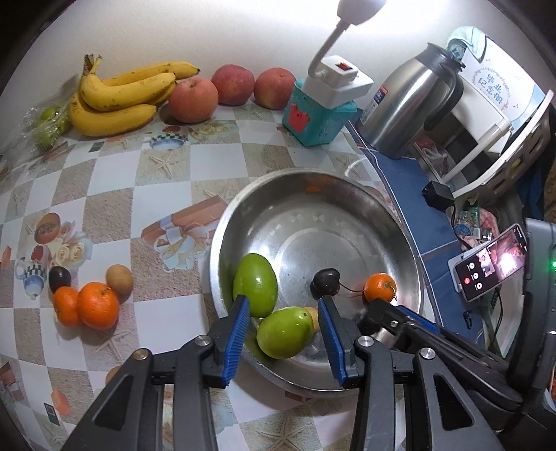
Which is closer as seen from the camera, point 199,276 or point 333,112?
point 199,276

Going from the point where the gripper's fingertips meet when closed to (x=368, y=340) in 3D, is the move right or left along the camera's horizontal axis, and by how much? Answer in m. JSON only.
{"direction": "right", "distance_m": 0.036}

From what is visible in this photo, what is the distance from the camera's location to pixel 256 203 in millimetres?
204

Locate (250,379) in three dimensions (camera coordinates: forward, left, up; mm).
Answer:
(155, 27, -115)

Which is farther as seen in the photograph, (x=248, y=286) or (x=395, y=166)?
(x=395, y=166)

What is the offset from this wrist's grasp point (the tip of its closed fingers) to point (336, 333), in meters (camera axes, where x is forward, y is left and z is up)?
(-0.046, -0.024, -0.004)

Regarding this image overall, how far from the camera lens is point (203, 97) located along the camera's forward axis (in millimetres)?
216

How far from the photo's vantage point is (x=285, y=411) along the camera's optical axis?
5.86 inches

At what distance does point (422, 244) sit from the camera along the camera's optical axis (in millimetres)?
295

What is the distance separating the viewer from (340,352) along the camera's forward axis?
73mm

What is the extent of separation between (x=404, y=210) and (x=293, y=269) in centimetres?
23.5

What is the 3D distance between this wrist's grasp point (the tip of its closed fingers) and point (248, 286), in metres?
0.037

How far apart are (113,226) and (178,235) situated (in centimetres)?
7.6

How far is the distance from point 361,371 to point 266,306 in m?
0.102

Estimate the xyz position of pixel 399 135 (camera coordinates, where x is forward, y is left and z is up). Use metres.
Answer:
(0.333, -0.231, 0.215)

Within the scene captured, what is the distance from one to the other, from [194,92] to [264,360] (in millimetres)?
309

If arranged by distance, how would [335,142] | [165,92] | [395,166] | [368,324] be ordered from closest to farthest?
[368,324] < [165,92] < [335,142] < [395,166]

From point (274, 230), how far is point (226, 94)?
0.237 metres

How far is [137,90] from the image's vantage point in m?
0.178

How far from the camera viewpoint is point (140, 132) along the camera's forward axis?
0.220 meters

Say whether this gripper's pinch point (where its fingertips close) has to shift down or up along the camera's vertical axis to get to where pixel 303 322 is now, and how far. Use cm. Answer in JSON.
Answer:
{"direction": "down", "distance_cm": 1.8}

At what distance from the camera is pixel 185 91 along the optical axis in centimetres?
20.5

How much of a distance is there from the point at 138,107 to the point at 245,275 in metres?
0.275

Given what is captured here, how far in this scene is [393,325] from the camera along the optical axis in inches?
5.08

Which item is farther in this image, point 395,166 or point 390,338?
point 395,166

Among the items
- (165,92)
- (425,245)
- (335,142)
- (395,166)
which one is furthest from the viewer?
(395,166)

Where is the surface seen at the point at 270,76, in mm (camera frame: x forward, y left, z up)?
(270, 18, 276)
